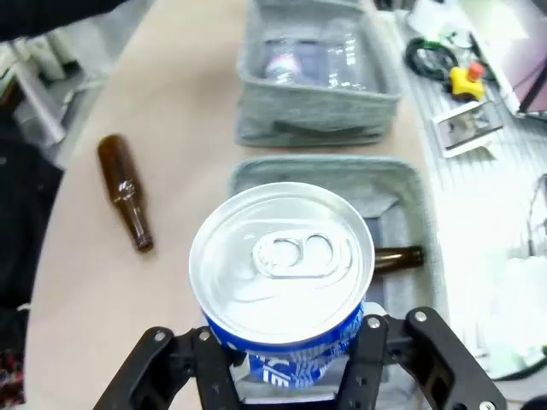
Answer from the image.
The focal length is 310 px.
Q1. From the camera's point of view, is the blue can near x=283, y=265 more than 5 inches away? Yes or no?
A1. no

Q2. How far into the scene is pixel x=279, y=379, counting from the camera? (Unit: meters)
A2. 0.101 meters

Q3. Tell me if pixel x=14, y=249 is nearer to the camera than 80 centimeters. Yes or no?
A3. yes

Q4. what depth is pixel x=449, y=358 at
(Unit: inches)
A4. 3.0 inches

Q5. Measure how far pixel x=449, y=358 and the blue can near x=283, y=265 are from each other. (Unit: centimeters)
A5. 6.1 centimeters

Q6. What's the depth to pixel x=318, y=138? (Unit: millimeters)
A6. 424 millimeters

